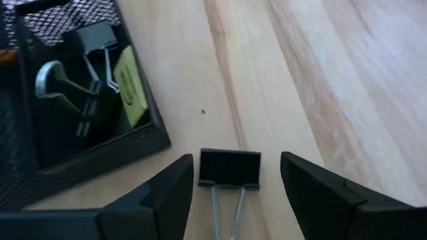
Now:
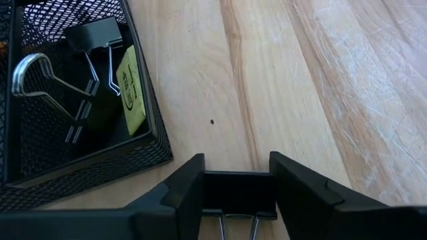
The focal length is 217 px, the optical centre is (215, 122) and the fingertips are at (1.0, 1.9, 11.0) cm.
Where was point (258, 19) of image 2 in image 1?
[240, 16]
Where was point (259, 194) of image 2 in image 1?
[246, 169]
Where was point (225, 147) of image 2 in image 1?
[215, 132]
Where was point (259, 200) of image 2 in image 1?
[246, 174]
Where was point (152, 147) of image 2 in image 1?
[153, 135]
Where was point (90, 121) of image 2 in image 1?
[95, 116]
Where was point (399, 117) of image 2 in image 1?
[362, 99]
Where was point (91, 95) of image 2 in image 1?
[95, 94]
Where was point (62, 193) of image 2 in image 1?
[78, 180]
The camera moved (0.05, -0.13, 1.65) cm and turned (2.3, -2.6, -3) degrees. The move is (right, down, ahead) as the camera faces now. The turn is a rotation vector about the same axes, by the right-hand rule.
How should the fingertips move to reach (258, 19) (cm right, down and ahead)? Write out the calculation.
Same point in image 1: (240, 16)
Lens distortion: small
Corrected for the turn = (240, 16) rotated by (-2.3, 2.6, 3) degrees = (255, 28)
Parallax in y = 28 - 19 = 9 px, too small to triangulate
Depth by eye ~ 14.7 cm
Right of the camera = (x - centre x) * depth / focal length = (258 - 215) * 14.7 / 217 = 2.9 cm
Down from the camera = (y - centre y) * depth / focal length = (19 - 122) * 14.7 / 217 = -7.0 cm
Offset = (right, down, depth) - fingertips = (2.9, -7.0, 14.7) - (1.0, 1.9, 11.0) = (1.9, -8.9, 3.7) cm
If I closed now, would that point be between the fingertips? no
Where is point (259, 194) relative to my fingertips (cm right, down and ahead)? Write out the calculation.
Same point in image 1: (246, 169)
Lens distortion: small
Corrected for the turn = (246, 169) rotated by (-2.3, 2.6, 3) degrees = (254, 180)
Parallax in y = 180 - 194 = -14 px
Pixels from centre = 180 - 122 = 58 px
Depth = (focal length * move down - pixels from centre * move ahead) / parallax = (217 * (-0.13) - 58 * 1.65) / (-14) = (-28.21 - 95.7) / (-14) = -123.91 / (-14) = 8.9 cm
Right of the camera = (x - centre x) * depth / focal length = (259 - 215) * 8.9 / 217 = 1.8 cm
Down from the camera = (y - centre y) * depth / focal length = (194 - 122) * 8.9 / 217 = 3.0 cm
Offset = (right, down, depth) - fingertips = (1.8, 3.0, 8.9) - (1.0, 1.9, 11.0) = (0.8, 1.1, -2.1) cm
If I closed now, would that point be between the fingertips? yes
